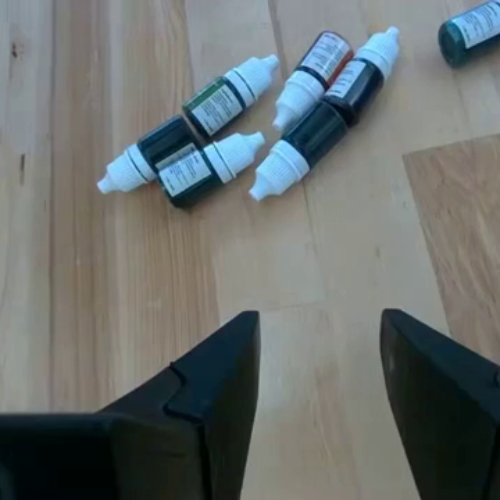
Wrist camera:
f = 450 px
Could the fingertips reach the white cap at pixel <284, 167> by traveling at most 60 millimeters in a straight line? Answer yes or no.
No.
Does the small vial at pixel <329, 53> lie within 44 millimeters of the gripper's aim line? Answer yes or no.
No.
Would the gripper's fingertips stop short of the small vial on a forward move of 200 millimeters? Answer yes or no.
No.
